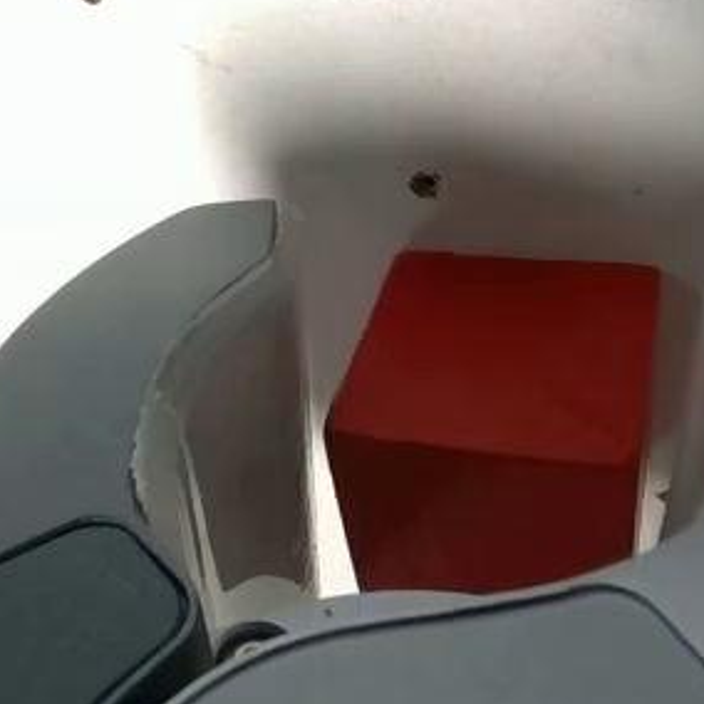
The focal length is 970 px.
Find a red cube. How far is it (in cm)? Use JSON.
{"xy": [499, 420], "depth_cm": 12.0}
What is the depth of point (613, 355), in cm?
12.7
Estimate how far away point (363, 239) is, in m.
0.159
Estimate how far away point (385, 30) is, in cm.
13.4
